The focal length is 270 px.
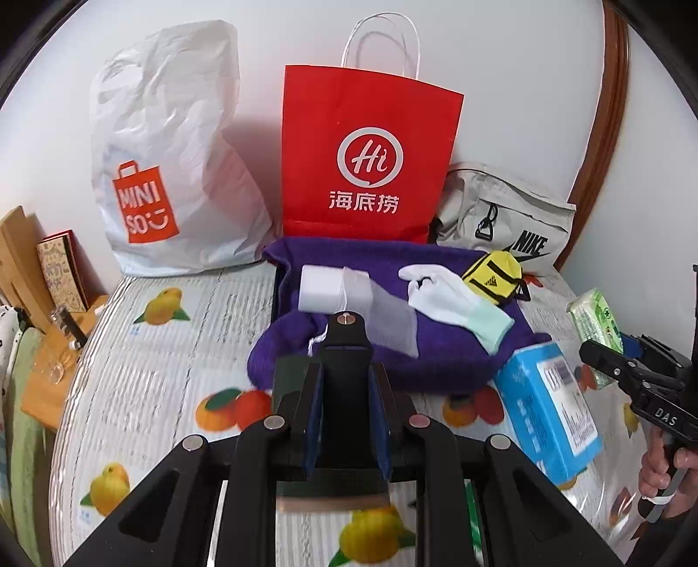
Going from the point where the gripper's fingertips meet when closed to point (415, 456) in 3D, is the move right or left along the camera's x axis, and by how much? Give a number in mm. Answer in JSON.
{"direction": "right", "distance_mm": 20}

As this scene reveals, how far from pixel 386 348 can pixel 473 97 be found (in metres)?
0.47

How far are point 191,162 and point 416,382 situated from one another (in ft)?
1.03

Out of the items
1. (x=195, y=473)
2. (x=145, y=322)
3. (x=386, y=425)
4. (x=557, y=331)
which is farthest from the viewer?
(x=557, y=331)

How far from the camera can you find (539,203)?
1.240 ft

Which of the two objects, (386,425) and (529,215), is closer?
(386,425)

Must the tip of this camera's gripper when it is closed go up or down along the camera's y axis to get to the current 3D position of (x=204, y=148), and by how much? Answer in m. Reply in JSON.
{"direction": "up", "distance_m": 0.189}

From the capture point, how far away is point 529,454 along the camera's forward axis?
203mm

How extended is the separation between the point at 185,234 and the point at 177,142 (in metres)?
0.11

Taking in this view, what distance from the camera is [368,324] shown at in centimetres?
27.5

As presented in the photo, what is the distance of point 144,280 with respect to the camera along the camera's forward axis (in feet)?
1.05

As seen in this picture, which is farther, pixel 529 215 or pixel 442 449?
pixel 529 215

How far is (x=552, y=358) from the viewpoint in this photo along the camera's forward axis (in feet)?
0.77

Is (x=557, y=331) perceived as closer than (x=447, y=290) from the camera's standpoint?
No

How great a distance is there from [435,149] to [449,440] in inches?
13.78

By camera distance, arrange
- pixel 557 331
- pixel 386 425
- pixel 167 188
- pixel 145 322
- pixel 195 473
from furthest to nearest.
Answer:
pixel 557 331 → pixel 145 322 → pixel 167 188 → pixel 386 425 → pixel 195 473

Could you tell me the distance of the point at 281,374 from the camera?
194 mm

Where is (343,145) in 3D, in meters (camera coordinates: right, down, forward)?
(-0.002, -0.196, 0.292)

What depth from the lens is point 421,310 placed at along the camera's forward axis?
323 mm

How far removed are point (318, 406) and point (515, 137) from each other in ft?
1.99

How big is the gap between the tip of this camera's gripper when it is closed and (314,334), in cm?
15.9

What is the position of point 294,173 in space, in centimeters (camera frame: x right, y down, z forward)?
(-6.6, -16.9, 31.7)

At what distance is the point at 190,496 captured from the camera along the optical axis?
0.04 meters

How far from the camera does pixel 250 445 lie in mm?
63

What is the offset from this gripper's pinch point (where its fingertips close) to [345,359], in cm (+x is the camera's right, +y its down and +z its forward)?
(0.1, -0.7, 0.1)

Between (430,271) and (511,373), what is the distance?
0.544 ft

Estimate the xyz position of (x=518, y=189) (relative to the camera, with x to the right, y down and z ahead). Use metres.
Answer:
(0.297, -0.194, 0.356)
